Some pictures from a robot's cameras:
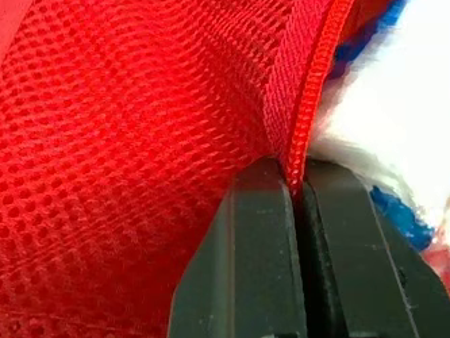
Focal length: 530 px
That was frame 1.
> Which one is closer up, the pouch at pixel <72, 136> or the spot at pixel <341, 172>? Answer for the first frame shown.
the spot at pixel <341, 172>
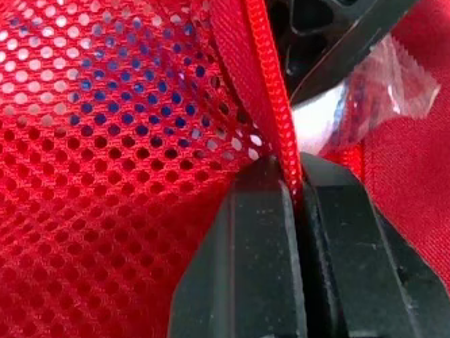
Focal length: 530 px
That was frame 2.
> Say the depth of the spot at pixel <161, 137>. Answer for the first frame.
112 millimeters
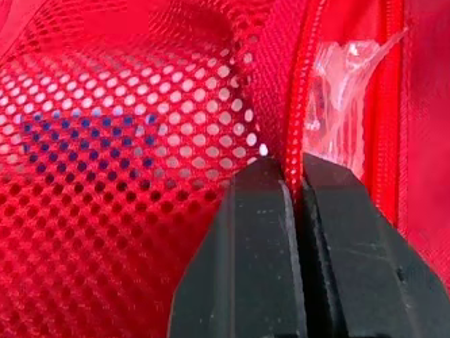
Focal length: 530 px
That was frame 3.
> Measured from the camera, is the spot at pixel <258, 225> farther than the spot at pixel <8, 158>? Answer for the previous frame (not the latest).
no
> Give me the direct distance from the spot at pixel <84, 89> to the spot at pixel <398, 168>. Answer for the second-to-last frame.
79 millimeters
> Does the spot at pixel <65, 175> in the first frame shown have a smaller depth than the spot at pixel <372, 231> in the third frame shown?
no
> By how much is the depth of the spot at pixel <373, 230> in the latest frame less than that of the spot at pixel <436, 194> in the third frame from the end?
26 millimeters
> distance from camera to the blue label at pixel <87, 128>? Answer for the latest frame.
125 millimeters
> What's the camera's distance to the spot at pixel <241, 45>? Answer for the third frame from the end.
106 millimeters
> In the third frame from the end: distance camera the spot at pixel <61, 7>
132 millimeters
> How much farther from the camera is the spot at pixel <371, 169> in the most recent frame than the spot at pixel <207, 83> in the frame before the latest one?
22 millimeters
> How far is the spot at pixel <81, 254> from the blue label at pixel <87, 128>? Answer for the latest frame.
30 millimeters
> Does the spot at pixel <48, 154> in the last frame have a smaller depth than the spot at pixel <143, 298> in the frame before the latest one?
no
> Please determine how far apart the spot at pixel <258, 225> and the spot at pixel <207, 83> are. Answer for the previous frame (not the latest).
50 millimeters
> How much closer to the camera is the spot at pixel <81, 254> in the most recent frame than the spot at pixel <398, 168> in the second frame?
22 millimeters
